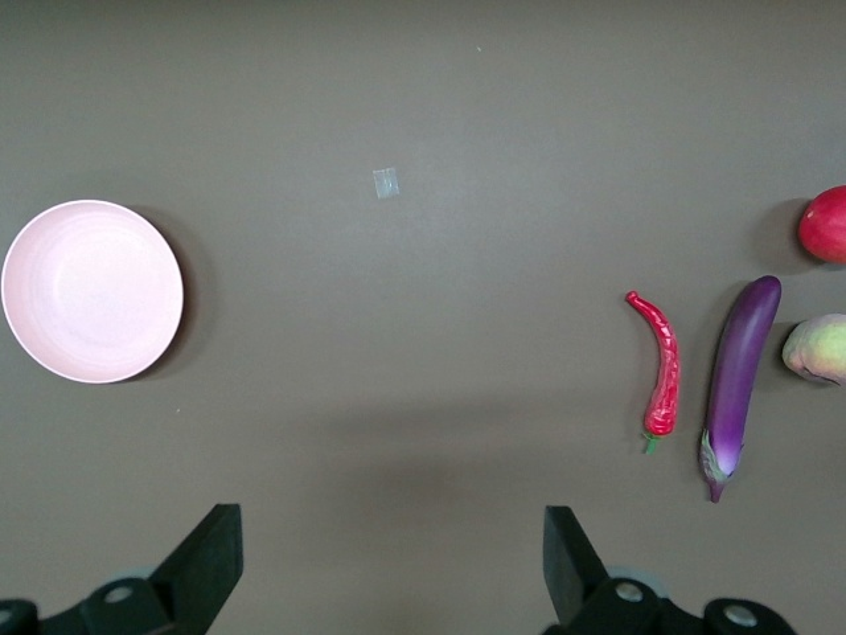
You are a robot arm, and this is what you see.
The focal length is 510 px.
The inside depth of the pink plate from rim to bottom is 1.9 cm.
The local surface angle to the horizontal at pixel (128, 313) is 1°.
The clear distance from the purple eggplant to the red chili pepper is 3.1 cm.
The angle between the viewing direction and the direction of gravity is 4°.
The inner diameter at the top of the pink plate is 18.7 cm.
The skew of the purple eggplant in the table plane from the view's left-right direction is 79°.
